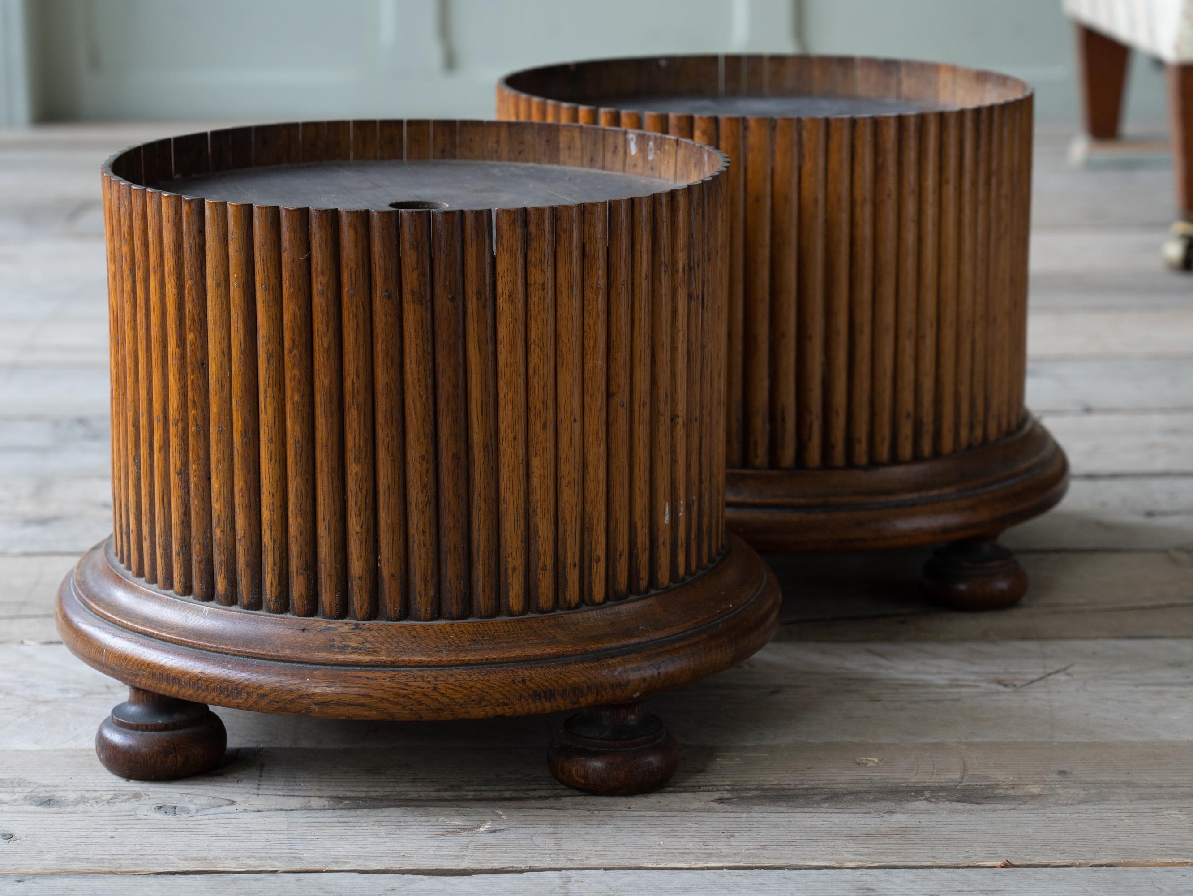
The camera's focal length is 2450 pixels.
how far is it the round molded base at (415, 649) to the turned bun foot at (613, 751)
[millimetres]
It's about 164 mm.
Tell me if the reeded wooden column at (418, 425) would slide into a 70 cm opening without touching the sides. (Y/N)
Y.
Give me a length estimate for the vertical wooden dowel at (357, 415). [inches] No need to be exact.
I'd guess 11 in.
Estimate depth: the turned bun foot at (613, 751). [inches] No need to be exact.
About 68 in from the camera.
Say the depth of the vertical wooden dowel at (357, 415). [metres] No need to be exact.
I'd say 1.64 m.
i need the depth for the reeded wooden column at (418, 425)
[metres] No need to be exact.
Roughly 1.64 m from the viewpoint.
